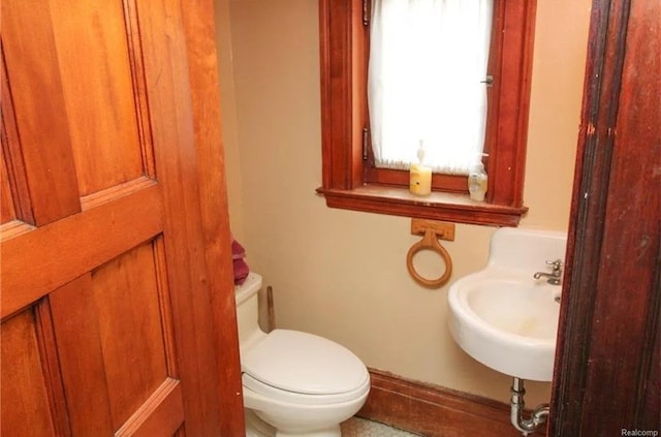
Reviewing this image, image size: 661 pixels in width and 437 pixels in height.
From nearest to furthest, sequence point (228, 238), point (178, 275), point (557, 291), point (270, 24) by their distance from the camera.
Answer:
point (178, 275) → point (228, 238) → point (557, 291) → point (270, 24)

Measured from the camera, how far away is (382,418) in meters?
2.23

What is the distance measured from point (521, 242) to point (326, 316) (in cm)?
90

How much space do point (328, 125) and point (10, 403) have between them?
157cm

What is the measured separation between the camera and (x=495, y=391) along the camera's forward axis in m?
1.97

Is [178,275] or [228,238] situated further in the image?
[228,238]

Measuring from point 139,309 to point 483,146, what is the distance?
1415mm

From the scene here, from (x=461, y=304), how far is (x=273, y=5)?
1301 millimetres

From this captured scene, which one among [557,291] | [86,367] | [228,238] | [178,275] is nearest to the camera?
[86,367]

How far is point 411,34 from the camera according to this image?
1.87 meters

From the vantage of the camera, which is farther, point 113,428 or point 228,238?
point 228,238

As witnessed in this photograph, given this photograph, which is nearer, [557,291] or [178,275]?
[178,275]

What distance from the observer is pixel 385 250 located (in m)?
2.05

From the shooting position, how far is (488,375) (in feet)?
6.48

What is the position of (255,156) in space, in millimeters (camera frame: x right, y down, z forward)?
(-314, -260, 2209)

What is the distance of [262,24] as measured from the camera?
2039 millimetres

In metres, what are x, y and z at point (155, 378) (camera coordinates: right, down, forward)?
(-0.28, 0.26, 0.84)

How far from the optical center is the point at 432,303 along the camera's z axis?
2018mm

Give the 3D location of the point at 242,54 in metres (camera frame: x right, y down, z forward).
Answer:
(-0.35, -0.66, 2.11)

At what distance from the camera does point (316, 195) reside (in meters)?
2.13

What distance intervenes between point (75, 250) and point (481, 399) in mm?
1751

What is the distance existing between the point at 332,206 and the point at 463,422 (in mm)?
983

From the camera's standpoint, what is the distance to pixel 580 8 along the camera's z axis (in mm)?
1537
